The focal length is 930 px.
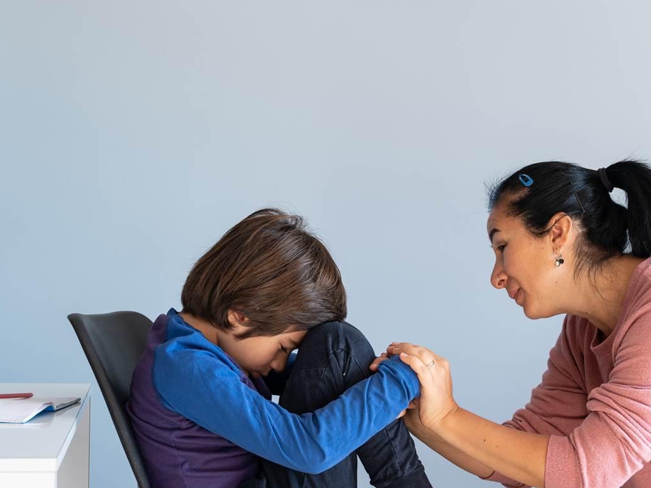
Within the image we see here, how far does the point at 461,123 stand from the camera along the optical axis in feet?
8.40

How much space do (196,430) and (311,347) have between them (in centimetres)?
21

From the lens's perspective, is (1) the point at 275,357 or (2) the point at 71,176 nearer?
(1) the point at 275,357

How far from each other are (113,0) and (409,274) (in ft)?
3.47

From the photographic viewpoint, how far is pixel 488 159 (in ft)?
8.42

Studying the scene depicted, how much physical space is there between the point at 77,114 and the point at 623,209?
1.46 metres

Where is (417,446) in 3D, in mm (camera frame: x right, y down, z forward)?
(262, 576, 2608)

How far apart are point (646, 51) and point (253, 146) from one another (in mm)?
1137

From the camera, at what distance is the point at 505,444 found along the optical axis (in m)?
1.43

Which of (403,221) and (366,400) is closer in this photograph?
(366,400)

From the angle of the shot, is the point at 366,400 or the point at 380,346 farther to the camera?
the point at 380,346

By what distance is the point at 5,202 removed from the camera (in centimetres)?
240

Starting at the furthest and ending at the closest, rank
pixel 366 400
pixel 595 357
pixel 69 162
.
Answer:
pixel 69 162, pixel 595 357, pixel 366 400

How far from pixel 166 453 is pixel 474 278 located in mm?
1360

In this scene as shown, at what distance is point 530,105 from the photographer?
8.47ft

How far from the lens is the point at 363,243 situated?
2.52 m

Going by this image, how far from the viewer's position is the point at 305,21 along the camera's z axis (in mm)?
2509

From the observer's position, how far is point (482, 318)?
2552mm

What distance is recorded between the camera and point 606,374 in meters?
1.59

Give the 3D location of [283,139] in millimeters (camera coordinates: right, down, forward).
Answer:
(-111, -278, 2492)

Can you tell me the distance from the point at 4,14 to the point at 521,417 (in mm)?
1633

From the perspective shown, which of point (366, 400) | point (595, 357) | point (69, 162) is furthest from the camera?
point (69, 162)

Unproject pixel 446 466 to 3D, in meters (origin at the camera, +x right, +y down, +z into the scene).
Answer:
(0.33, 0.61, 2.52)
